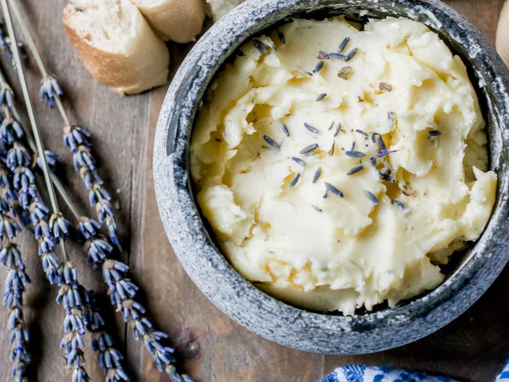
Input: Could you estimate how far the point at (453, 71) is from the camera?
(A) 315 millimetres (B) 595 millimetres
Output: A
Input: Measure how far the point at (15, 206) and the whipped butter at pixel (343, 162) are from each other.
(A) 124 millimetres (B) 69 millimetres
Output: A
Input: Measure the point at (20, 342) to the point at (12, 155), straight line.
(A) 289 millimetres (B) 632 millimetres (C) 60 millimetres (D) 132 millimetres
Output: C
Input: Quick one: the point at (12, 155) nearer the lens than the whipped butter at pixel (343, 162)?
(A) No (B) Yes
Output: A
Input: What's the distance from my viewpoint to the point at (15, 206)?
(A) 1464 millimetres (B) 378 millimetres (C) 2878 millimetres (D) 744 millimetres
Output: B
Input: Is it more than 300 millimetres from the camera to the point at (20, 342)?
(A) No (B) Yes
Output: B
